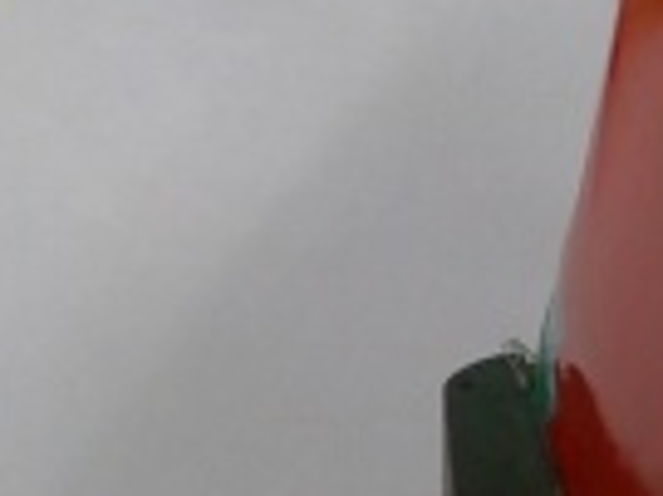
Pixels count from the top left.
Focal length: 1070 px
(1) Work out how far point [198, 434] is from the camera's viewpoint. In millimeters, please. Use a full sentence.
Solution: Looking through the camera, point [198, 434] is about 301 millimeters away.
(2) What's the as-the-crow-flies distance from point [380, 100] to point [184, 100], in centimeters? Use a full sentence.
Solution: Point [184, 100] lies at a distance from point [380, 100] of about 7.2 centimeters.
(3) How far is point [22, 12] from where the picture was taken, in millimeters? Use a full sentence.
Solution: From the lens, point [22, 12] is about 449 millimeters away.
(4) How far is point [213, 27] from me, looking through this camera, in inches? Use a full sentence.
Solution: The z-distance from the camera to point [213, 27] is 16.6 inches.
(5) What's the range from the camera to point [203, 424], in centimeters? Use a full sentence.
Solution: The z-distance from the camera to point [203, 424] is 30.3 centimeters.
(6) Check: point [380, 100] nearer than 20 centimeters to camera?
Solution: no
